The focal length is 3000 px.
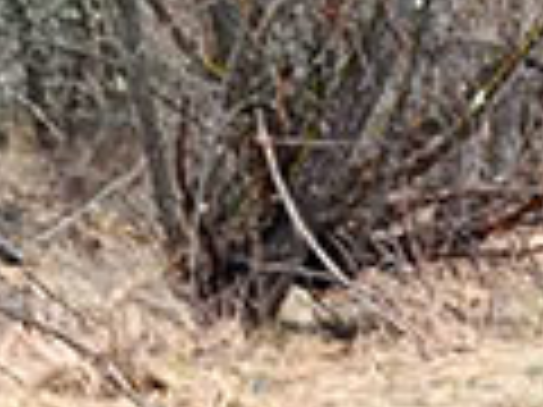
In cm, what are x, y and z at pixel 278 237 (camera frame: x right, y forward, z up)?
(3, 1284, -14)

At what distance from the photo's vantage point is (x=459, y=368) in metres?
11.9

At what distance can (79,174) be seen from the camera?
1599 cm

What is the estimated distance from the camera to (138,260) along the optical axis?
540 inches

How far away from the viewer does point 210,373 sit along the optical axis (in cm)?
1154

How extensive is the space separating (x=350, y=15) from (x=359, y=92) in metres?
0.36

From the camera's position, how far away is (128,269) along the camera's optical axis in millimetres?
13372

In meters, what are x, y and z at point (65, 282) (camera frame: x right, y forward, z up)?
(-0.78, 11.97, -0.31)

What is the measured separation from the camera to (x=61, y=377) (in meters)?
10.5

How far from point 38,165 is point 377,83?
5.16 metres

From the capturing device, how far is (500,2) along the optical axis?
41.1ft

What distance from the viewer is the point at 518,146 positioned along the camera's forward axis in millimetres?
13217

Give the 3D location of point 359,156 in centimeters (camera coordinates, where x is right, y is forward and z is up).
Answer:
(36, 1236, 19)

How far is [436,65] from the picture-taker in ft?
41.0

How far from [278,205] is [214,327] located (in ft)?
2.12
